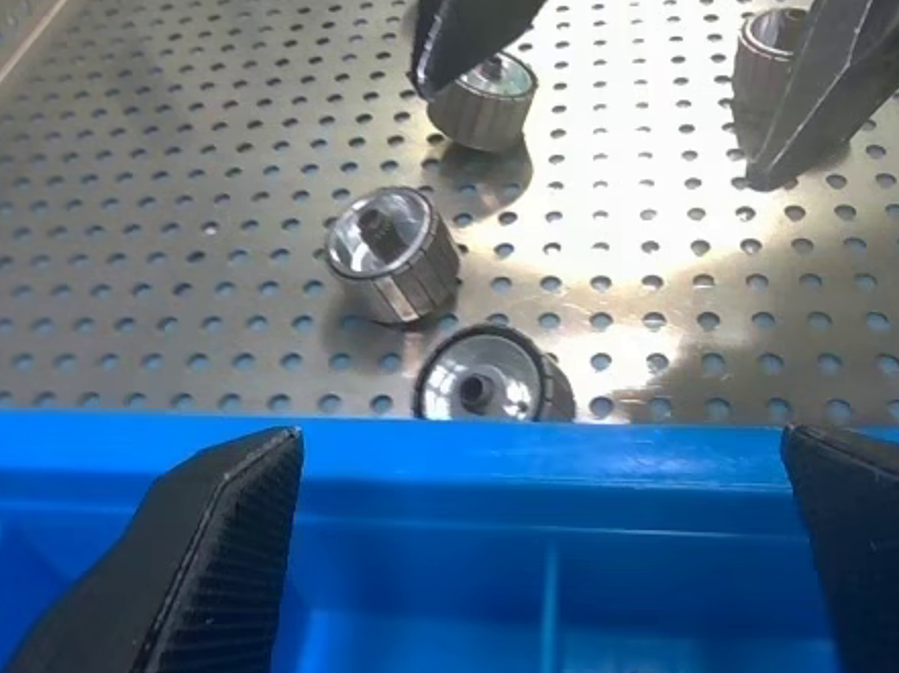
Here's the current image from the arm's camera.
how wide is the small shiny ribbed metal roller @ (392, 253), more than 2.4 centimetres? yes
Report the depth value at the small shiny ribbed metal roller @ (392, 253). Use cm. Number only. 24
